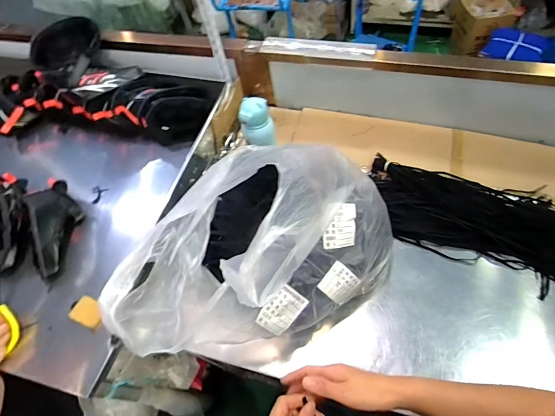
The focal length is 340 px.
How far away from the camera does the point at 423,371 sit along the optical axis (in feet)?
1.987

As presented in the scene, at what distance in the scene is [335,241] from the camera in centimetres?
59.7

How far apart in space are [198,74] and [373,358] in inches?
32.64

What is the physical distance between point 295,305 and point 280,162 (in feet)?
0.820

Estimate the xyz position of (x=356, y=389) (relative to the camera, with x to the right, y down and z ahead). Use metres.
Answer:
(0.099, 0.227, 0.414)

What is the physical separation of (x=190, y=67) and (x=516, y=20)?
170.2 cm

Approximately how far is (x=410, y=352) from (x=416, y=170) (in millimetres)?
431

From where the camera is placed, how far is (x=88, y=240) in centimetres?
91.1

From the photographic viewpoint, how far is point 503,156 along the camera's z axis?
36.70 inches

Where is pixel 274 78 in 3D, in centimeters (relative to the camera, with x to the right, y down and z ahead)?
(-0.4, -37.1, 97.2)

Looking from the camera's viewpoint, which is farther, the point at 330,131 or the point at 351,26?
the point at 351,26

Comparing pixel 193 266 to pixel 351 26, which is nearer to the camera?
pixel 193 266

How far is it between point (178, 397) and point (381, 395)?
34.58 inches

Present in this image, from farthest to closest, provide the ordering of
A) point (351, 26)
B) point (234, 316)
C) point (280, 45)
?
point (351, 26)
point (280, 45)
point (234, 316)

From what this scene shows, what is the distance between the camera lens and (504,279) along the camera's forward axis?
2.202ft

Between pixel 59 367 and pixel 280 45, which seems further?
pixel 280 45

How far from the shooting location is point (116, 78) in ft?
3.210

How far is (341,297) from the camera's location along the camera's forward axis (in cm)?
61.4

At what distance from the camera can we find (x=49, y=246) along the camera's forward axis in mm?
791

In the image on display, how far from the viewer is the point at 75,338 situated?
830mm

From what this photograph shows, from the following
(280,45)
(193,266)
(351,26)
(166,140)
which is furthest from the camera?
(351,26)

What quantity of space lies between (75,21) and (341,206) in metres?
0.966

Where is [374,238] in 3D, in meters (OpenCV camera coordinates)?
(0.186, 0.059, 0.629)
